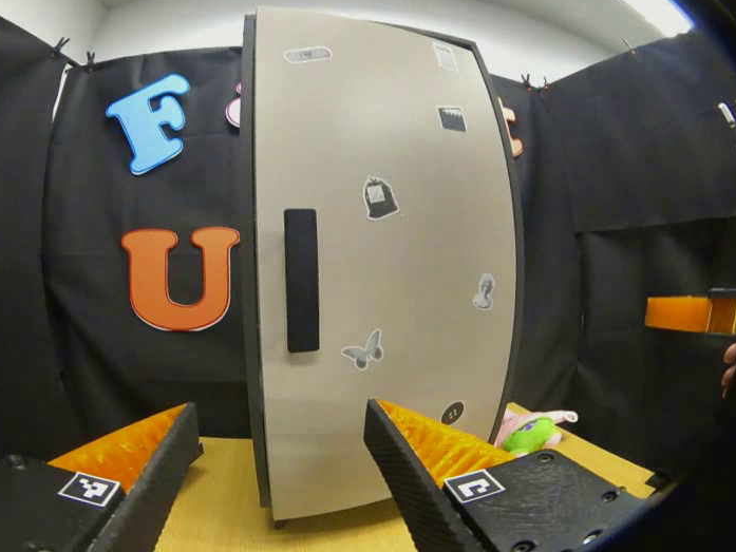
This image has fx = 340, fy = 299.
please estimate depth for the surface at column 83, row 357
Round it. Around 61 centimeters.
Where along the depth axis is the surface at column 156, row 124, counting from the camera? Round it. Around 65 centimeters.
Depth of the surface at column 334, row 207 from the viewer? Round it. Around 29 centimeters.
